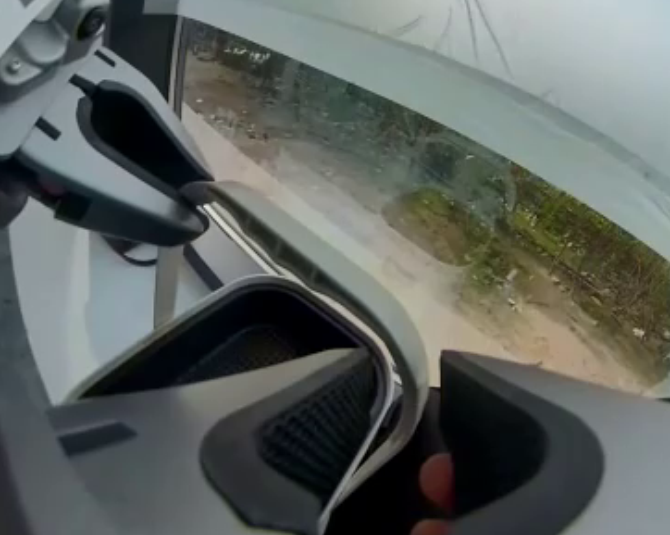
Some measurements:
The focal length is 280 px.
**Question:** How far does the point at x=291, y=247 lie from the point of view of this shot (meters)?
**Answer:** 0.12 meters

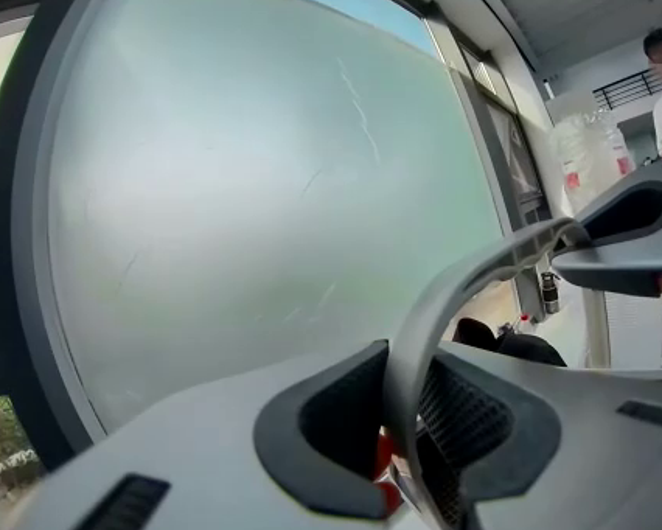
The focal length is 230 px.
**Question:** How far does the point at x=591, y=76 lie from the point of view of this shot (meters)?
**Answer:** 1.36 meters

